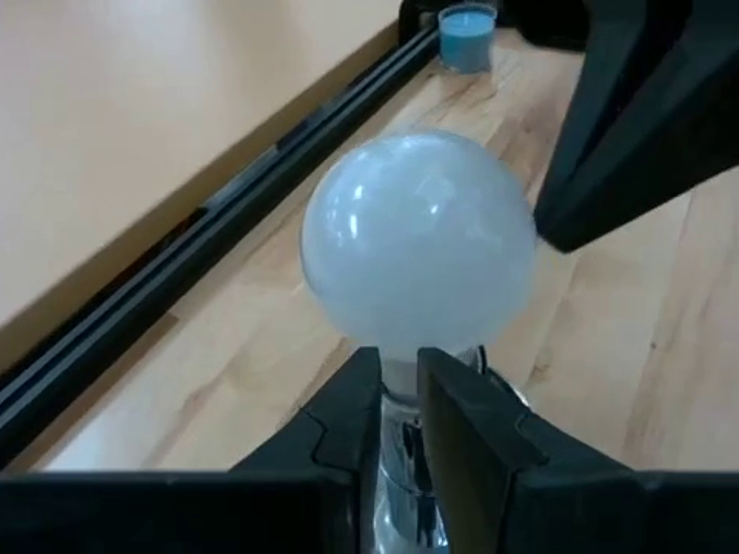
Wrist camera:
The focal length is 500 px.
> What is the depth value of the surface at (665,402) in centimeters? Leave out the unit.
22.5
> What is the depth value of the surface at (508,186) in centimeters? Leave out the unit.
11.3
> What is the depth value of the surface at (248,388) in centimeters? Leave out the unit.
24.9
> What is the depth value of the surface at (265,320) in centimeters? Leave out the unit.
27.9
> What is the depth value of the surface at (282,339) in centimeters? Leave out the unit.
26.8
> What is the depth value of the surface at (433,456) in centimeters? Leave out the unit.
8.9
> How far apart are the surface at (265,320) and the surface at (248,388) in real space, point to point in centimeters? Leave out the unit.
4.4
